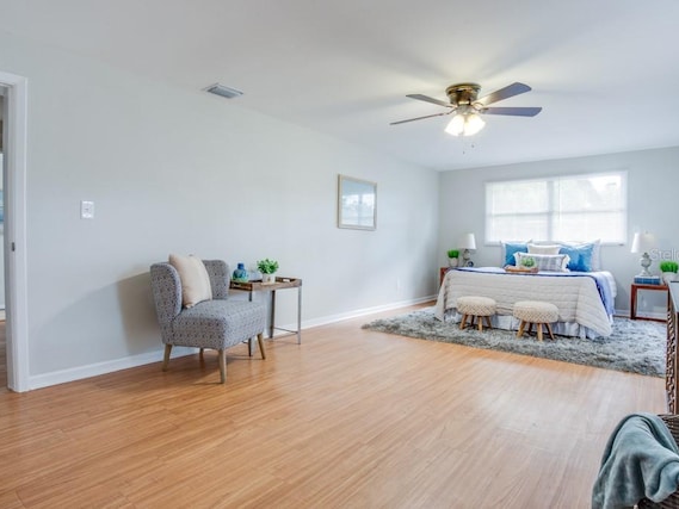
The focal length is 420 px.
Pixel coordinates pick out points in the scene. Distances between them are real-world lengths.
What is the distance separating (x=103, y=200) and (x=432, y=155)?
15.1 ft

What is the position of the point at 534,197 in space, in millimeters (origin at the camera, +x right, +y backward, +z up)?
(3139, -6723, 925)

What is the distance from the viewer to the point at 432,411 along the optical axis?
98.8 inches

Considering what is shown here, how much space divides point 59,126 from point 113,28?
0.83 meters

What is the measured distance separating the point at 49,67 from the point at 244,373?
2578 millimetres

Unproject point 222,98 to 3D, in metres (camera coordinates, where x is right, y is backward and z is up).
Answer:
(-1.09, -3.89, 1.46)

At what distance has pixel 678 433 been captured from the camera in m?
1.09

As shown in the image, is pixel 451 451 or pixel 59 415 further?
pixel 59 415

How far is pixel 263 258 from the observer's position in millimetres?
4401

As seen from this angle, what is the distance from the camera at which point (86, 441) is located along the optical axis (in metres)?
2.11

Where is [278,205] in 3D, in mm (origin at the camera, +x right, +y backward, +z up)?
(-668, -4573, 538)

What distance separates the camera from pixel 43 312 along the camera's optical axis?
9.45 ft

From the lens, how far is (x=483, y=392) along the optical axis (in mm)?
2835

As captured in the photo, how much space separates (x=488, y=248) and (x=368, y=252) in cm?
253

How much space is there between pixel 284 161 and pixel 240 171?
645 millimetres

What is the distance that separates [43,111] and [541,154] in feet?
19.8

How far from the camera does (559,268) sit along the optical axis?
5613 mm

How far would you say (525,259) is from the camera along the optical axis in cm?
527

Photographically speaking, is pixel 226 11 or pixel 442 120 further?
pixel 442 120

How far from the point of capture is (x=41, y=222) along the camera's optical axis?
2857 millimetres

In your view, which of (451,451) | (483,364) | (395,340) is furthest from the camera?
(395,340)

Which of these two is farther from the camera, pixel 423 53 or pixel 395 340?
pixel 395 340

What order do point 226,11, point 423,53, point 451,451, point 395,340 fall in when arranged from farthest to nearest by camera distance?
point 395,340 → point 423,53 → point 226,11 → point 451,451
